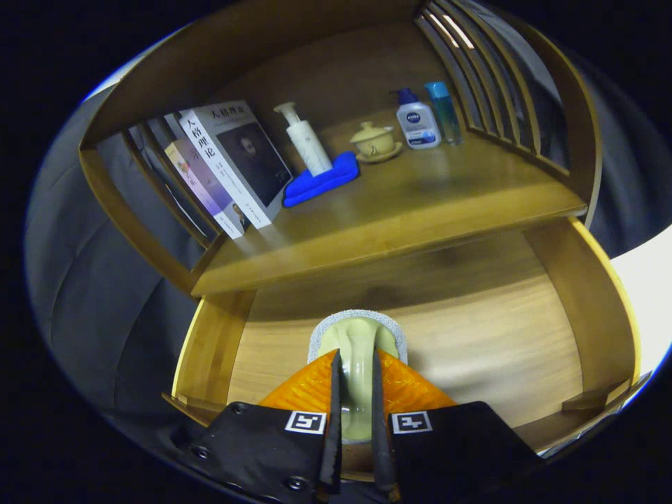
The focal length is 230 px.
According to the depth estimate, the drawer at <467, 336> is 191 millimeters from the camera.
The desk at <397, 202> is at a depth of 237 millimeters.
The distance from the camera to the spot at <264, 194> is 354 millimeters.
